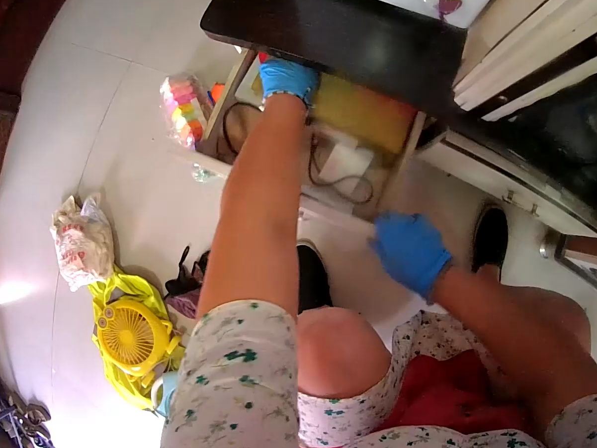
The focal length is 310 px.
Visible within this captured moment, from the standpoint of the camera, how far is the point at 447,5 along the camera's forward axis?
273mm

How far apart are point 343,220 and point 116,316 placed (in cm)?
61.3

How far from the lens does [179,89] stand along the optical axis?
0.65 metres

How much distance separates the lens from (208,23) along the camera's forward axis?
36.6 cm

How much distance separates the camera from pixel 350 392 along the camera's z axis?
0.25 m

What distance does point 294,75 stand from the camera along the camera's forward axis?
0.38m

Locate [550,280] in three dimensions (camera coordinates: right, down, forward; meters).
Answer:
(0.711, 0.174, 0.638)

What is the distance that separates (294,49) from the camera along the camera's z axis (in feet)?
1.25

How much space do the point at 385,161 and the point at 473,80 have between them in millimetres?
248

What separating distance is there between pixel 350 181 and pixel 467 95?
0.26 meters

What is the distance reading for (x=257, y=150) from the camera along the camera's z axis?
0.30m

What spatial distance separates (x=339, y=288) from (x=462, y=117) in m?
0.46

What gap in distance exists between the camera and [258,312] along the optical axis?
0.19m

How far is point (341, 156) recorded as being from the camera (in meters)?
0.50

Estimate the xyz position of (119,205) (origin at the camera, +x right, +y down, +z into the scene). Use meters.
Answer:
(-0.490, -0.043, 0.734)

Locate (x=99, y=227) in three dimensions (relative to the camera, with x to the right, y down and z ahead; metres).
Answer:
(-0.531, 0.018, 0.692)
